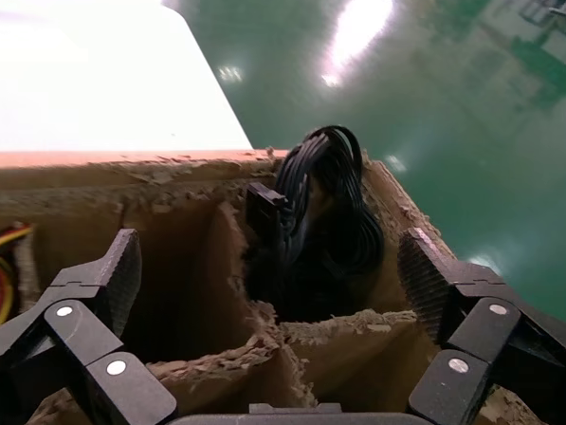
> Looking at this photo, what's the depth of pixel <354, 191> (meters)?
It's about 0.218 meters away.
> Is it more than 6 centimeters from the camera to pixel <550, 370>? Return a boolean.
True
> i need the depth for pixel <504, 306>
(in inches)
The depth is 4.2 inches.
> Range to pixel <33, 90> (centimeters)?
It's roughly 54.2 centimeters from the lens.
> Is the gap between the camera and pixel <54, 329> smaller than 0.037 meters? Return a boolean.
False
